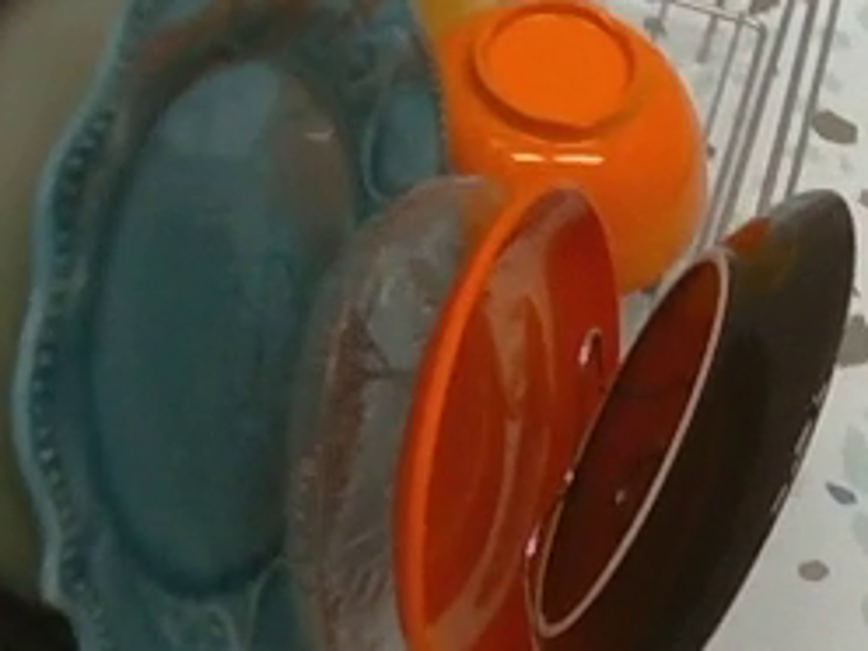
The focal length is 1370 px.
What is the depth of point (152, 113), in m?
0.283
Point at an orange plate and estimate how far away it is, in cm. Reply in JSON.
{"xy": [526, 348], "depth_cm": 35.4}
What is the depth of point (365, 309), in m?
0.305
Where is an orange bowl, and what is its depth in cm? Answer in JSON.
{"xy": [565, 99], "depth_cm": 42.6}
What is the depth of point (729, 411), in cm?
29.7
